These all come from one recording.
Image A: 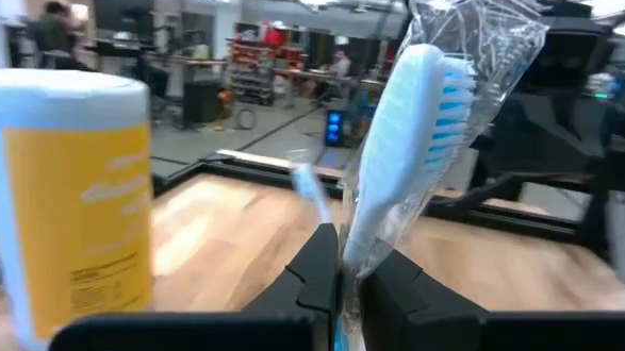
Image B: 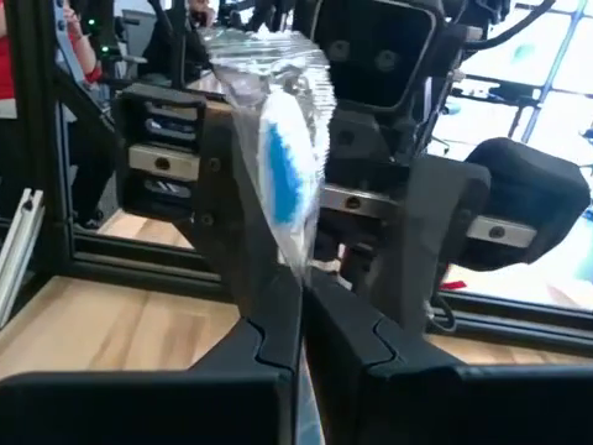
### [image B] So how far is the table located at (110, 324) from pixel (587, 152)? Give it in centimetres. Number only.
465.7

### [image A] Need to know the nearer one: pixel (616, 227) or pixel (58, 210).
pixel (58, 210)

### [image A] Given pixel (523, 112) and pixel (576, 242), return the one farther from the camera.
pixel (576, 242)

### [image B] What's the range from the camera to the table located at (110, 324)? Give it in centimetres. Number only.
39.2

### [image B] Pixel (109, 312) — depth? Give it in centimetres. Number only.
40.5

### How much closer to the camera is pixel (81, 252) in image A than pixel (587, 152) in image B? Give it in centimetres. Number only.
369.1

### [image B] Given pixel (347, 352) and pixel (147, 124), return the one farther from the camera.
pixel (147, 124)

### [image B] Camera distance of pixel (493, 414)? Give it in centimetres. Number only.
3.6

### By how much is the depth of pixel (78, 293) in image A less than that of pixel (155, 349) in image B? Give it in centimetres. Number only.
11.8

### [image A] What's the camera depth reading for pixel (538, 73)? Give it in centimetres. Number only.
26.9

